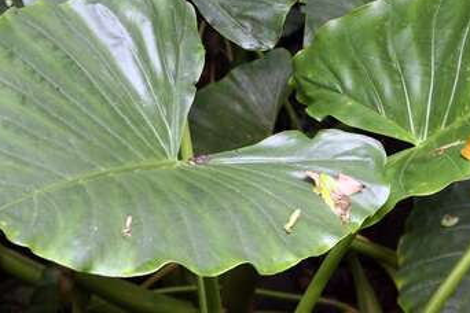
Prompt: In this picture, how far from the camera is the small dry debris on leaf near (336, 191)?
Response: 1.24 meters.

